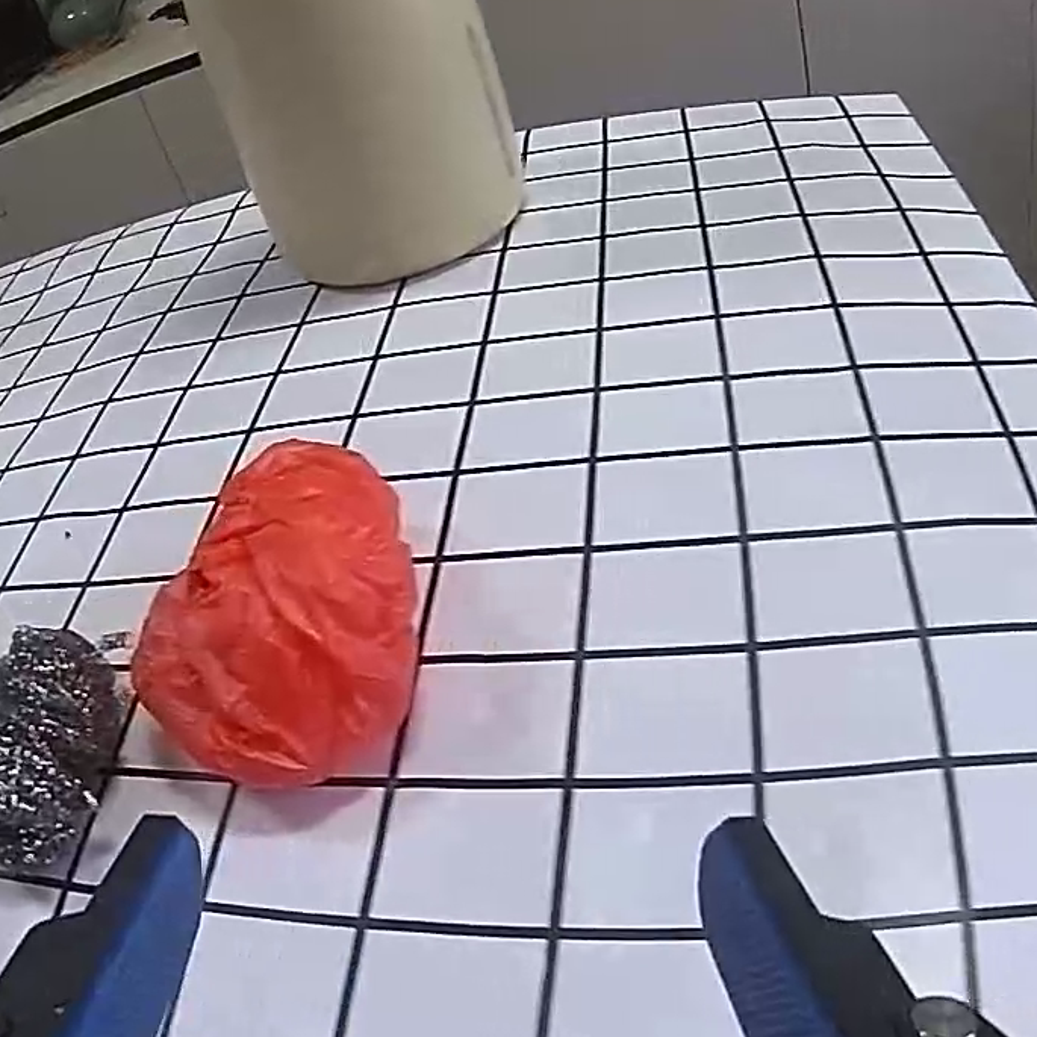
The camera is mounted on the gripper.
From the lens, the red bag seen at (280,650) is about 21.7 cm away.
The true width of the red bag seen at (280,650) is 6.7 cm.
